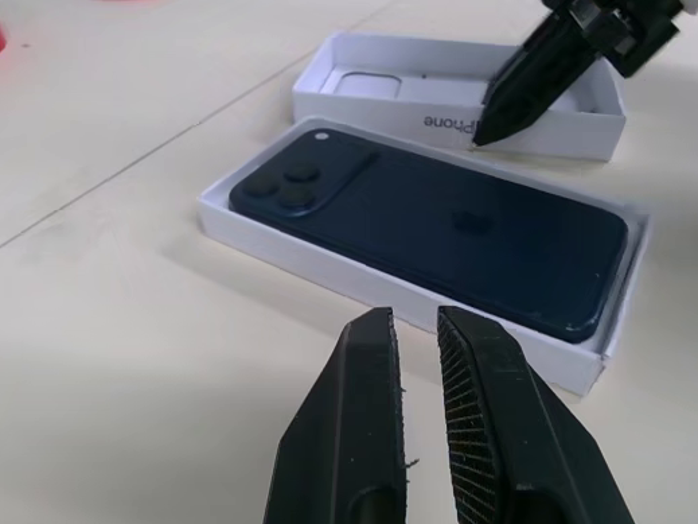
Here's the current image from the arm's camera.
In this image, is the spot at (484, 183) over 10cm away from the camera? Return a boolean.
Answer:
True
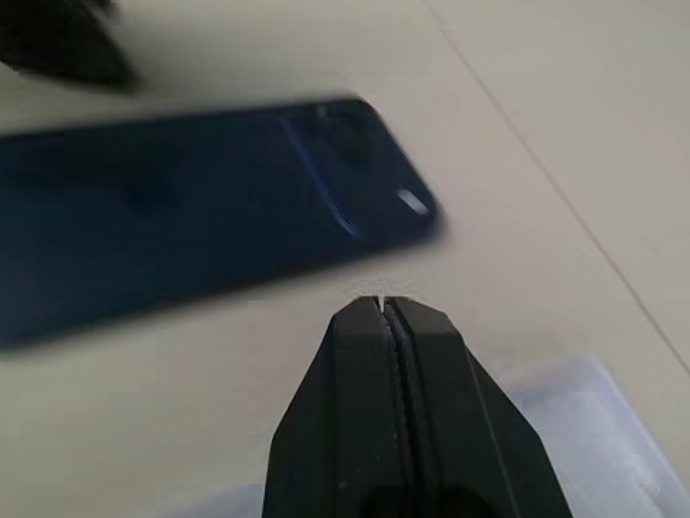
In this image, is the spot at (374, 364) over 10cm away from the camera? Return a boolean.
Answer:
False
